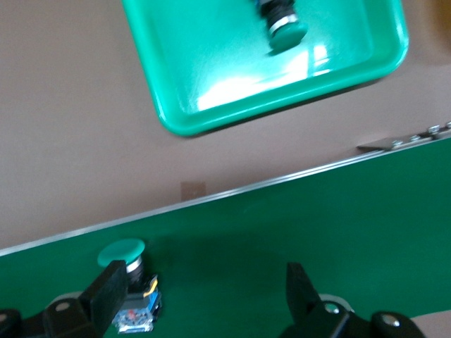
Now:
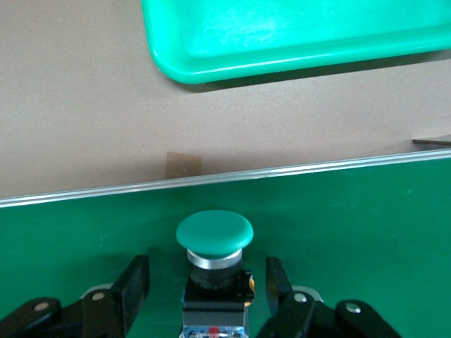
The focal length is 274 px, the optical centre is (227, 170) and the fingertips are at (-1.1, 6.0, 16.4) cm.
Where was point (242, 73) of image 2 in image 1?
[222, 123]
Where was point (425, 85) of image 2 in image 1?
[357, 106]
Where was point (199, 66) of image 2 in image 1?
[192, 122]
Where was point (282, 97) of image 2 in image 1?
[255, 131]
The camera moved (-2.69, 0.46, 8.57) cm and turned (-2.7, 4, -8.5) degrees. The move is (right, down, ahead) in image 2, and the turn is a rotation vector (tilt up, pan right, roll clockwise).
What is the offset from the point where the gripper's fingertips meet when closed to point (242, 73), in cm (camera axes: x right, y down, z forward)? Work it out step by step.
Same point in image 1: (222, 123)
Lens distortion: small
With the camera's turn undone = (222, 123) rotated by (2.7, -4, 8.5) degrees = (211, 108)
Shift in y = 108 − 73 = 35 px
Pixels from centre = 108 − 170 = -62 px
Depth = (focal length × move down − pixels from centre × move ahead) / shift = (274 × 0.46 − (-62) × 8.57) / 35 = (126.04 − (-531.34)) / 35 = 657.38 / 35 = 18.8 cm
Right of the camera = (x − centre x) × depth / focal length = (242 − 227) × 18.8 / 274 = 1.0 cm
Down from the camera = (y − centre y) × depth / focal length = (73 − 170) × 18.8 / 274 = -6.7 cm
Offset = (right, down, depth) − fingertips = (1.0, -6.7, 18.8) − (-1.1, 6.0, 16.4) = (2.1, -12.7, 2.4) cm
If I closed now, would that point be between the fingertips? no
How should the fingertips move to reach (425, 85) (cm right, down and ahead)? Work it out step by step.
Same point in image 1: (357, 106)
Lens distortion: small
With the camera's turn undone = (357, 106) rotated by (2.7, -4, 8.5) degrees = (344, 113)
Shift in x = 344 − 425 = -81 px
Pixels from centre = 344 − 227 = 117 px
Depth = (focal length × move right − pixels from centre × move ahead) / shift = (274 × (-2.69) − 117 × 8.57) / (-81) = (-737.06 − 1002.69) / (-81) = -1739.75 / (-81) = 21.5 cm
Right of the camera ≈ 15.8 cm
Down from the camera ≈ -6.8 cm
Offset = (right, down, depth) − fingertips = (15.8, -6.8, 21.5) − (-1.1, 6.0, 16.4) = (16.9, -12.8, 5.1) cm
If I closed now, would that point be between the fingertips? no
